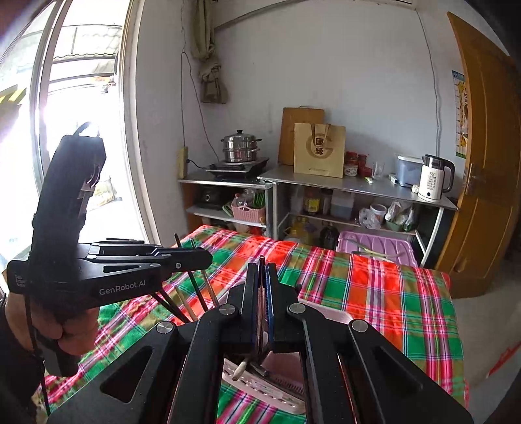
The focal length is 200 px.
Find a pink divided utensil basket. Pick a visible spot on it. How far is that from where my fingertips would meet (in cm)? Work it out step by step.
Where the fingertips would meet: pixel (260, 274), depth ≈ 12.9 cm
Pink divided utensil basket: pixel (246, 214), depth ≈ 126.9 cm
Ahead = object depth - fingertip depth = 126.9 - 12.9 = 114.0 cm
Right of the fingertips ≈ -7.7 cm
Down from the fingertips ≈ -6.6 cm
Total distance = sqrt(ahead^2 + right^2 + down^2) = sqrt(114.0^2 + (-7.7)^2 + (-6.6)^2) = 114.5 cm
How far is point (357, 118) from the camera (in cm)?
114.6
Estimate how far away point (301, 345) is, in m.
0.06
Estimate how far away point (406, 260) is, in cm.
94.9
